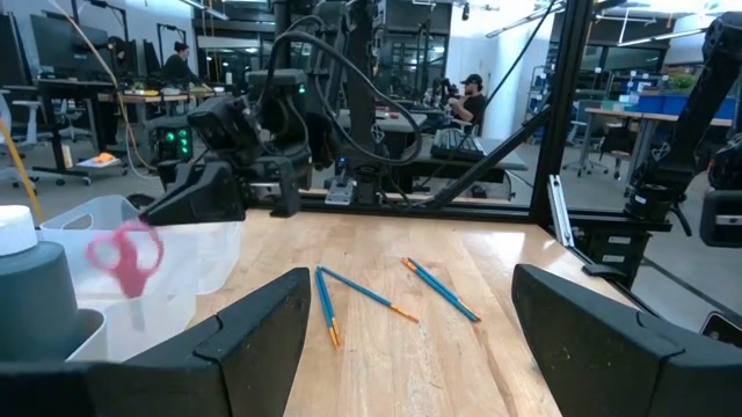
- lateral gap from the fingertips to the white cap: left by 8.5 inches
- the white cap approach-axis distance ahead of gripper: 3.9 inches
